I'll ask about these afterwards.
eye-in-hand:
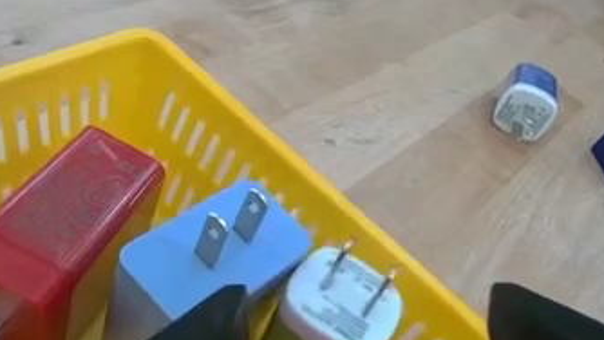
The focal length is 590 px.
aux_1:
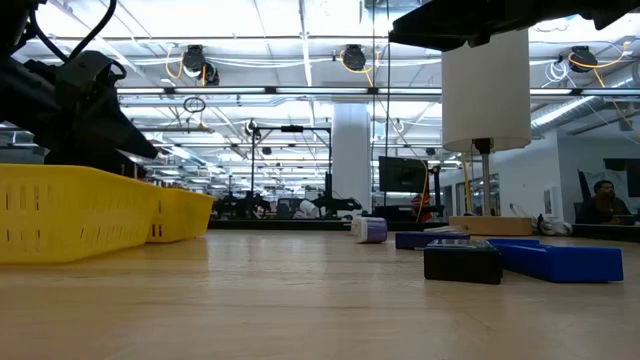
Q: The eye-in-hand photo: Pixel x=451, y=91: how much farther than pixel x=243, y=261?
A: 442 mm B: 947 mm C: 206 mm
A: C
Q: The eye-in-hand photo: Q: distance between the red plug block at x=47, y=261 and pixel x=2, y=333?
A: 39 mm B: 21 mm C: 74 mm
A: B
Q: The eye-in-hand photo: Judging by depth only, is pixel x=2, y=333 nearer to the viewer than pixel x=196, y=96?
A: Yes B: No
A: A
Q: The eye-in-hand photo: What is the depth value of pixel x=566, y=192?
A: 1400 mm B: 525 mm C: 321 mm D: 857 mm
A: C
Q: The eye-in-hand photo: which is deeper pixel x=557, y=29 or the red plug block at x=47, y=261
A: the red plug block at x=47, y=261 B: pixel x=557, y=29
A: B
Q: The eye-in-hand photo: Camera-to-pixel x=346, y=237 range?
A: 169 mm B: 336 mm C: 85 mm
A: A
